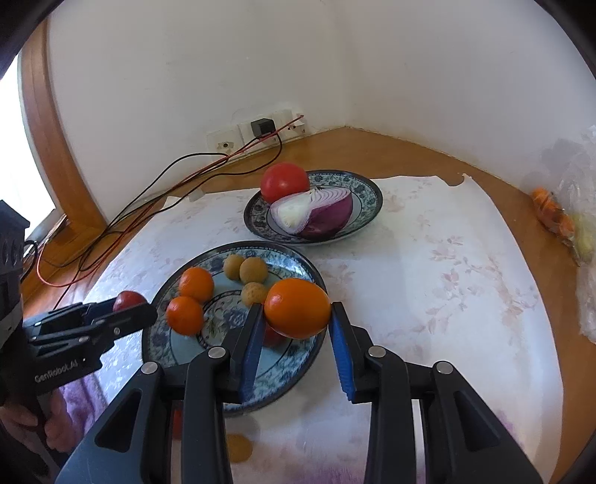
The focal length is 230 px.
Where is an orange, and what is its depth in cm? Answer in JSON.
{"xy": [297, 308], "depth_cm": 10.4}
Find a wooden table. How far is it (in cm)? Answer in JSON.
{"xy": [391, 156], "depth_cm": 40.7}
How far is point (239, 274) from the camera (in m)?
0.213
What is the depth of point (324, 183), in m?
0.331
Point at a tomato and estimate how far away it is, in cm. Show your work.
Position in the image: (284, 181)
Edge pixels: (260, 188), (305, 172)
Span in pixels = √((305 - 260)² + (188 - 172)²) = 48 px
Real span ≈ 6.3 cm
Distance from the camera = focal length × real span / span in pixels = 230 × 6.3 / 48 = 30.2 cm
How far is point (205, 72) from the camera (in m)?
0.384
